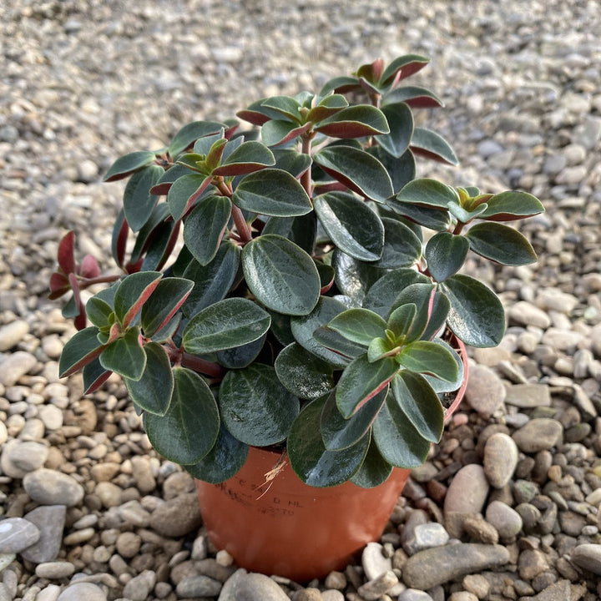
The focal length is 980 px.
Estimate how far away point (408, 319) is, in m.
0.351
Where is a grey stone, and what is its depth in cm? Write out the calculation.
Pixel: (451, 563)
Edge pixels: (402, 574), (507, 551)
Apparent size = sqrt((507 - 402)^2 + (574 - 551)^2) = 107 px
Physical size: about 5.1 cm
Depth = focal length * physical size / apparent size = 980 * 5.1 / 107 = 46.7 cm
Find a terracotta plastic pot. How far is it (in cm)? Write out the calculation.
Pixel: (296, 517)
Edge pixels: (209, 532), (399, 494)
Apparent size = sqrt((399 - 209)^2 + (532 - 494)^2) = 194 px
Physical size: about 8.7 cm
Depth = focal length * physical size / apparent size = 980 * 8.7 / 194 = 43.9 cm
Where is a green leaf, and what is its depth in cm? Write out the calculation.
Pixel: (185, 421)
Edge pixels: (175, 462), (196, 373)
Apparent size = sqrt((196 - 175)^2 + (462 - 373)^2) = 91 px
Physical size: about 3.5 cm
Depth = focal length * physical size / apparent size = 980 * 3.5 / 91 = 37.7 cm
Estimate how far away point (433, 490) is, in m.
0.508
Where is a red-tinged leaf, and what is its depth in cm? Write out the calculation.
Pixel: (134, 295)
Edge pixels: (117, 318), (151, 271)
Apparent size = sqrt((151 - 117)^2 + (318 - 271)^2) = 58 px
Physical size: about 2.1 cm
Depth = focal length * physical size / apparent size = 980 * 2.1 / 58 = 35.5 cm
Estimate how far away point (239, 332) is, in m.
0.365
